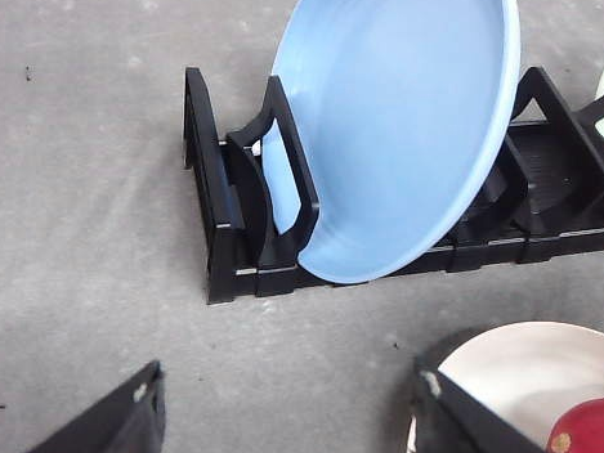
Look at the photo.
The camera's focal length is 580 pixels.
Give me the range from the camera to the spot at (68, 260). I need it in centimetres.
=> 35.5 centimetres
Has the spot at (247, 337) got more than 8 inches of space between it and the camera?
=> yes
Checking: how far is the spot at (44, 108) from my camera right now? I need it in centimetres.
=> 42.3 centimetres
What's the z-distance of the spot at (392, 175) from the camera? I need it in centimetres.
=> 32.8 centimetres
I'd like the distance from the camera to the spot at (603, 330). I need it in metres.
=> 0.393 metres
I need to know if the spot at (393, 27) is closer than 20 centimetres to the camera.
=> no
